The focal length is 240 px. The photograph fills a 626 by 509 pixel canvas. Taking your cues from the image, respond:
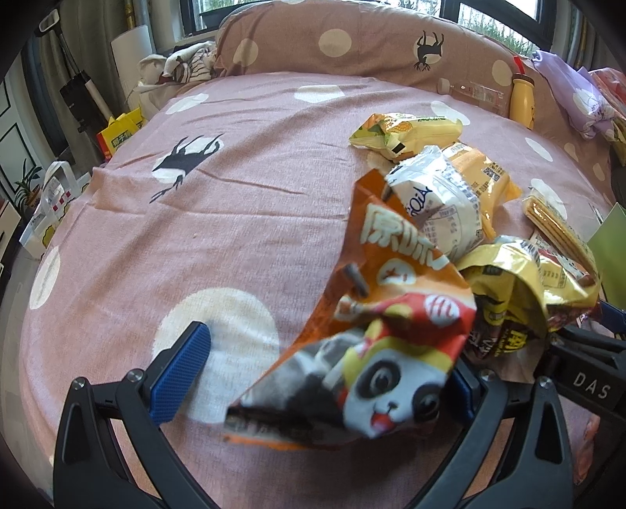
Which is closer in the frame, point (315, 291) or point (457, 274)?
point (457, 274)

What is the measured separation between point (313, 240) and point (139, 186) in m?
0.163

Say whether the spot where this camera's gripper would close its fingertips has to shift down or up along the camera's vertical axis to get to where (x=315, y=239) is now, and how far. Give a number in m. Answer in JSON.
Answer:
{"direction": "up", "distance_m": 0.045}

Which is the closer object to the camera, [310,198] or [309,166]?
[310,198]

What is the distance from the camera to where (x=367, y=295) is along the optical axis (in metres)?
0.069

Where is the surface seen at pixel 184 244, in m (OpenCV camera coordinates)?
(-0.081, -0.007, 0.134)

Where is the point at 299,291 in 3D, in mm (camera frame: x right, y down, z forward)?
(-7, 18, 121)

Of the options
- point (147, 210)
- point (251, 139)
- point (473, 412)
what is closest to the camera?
point (473, 412)

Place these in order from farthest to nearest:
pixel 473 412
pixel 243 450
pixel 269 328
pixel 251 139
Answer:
pixel 251 139 → pixel 269 328 → pixel 243 450 → pixel 473 412

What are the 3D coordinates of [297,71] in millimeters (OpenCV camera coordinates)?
(-32, -392, 399)

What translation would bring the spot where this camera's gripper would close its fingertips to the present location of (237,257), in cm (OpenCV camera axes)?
(-4.3, -3.4, 0.1)

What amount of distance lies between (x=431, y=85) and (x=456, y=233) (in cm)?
48.2

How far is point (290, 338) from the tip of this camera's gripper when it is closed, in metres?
0.026

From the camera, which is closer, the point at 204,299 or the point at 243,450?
the point at 243,450

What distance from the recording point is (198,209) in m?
0.152

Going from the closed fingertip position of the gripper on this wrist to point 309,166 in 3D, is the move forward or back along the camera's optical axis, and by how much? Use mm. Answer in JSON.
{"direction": "forward", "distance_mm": 50}

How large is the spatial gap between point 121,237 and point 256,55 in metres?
0.486

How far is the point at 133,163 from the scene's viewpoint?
190mm

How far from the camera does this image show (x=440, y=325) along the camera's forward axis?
2.20 inches

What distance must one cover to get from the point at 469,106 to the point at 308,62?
33.7 cm

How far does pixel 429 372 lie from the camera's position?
0.053 meters

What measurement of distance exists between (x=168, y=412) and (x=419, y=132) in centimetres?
22.0

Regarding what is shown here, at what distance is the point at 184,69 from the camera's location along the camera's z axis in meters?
0.349

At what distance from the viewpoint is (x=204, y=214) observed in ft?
0.491

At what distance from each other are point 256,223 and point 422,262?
0.345 feet

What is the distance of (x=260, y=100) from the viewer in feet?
0.856

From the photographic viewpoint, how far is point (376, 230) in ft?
0.239
